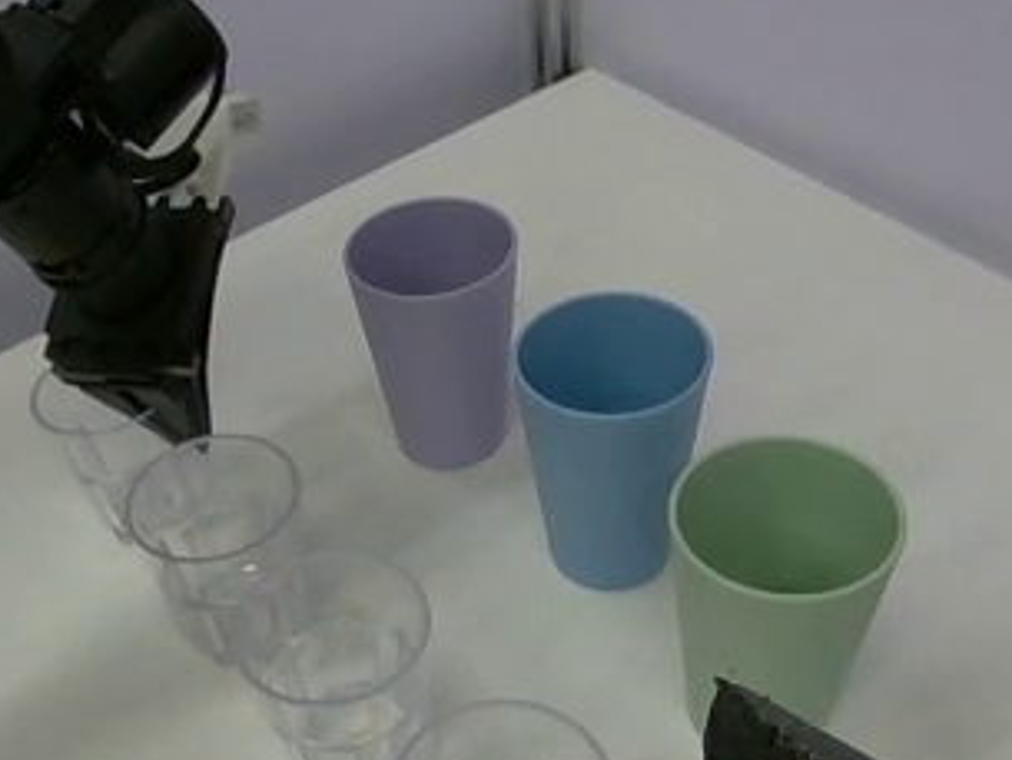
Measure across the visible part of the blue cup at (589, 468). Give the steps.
True span ≈ 13.8 cm
Endpoints: (567, 575), (627, 293)
Span in pixels = √((627 - 567)² + (575 - 293)²) = 288 px
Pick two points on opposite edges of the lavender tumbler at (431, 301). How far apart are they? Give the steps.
True span ≈ 14.0 cm
Endpoints: (431, 200), (431, 466)
Span in pixels = 466 - 200 = 266 px
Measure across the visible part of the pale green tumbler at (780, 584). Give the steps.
True span ≈ 7.6 cm
Endpoints: (675, 584), (887, 584)
Span in pixels = 887 - 675 = 212 px
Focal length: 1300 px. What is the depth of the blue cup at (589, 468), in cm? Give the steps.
Depth = focal length · true span / span in pixels = 1300 · 13.8 / 288 = 62.3 cm
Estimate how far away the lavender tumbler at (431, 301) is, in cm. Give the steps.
Depth = focal length · true span / span in pixels = 1300 · 14.0 / 266 = 68.4 cm
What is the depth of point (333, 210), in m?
0.907
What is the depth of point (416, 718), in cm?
56.3
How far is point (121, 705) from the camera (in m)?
0.638
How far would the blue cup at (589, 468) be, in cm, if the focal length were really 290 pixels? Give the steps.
Depth = focal length · true span / span in pixels = 290 · 13.8 / 288 = 13.9 cm
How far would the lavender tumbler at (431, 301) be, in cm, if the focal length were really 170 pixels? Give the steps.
Depth = focal length · true span / span in pixels = 170 · 14.0 / 266 = 8.9 cm
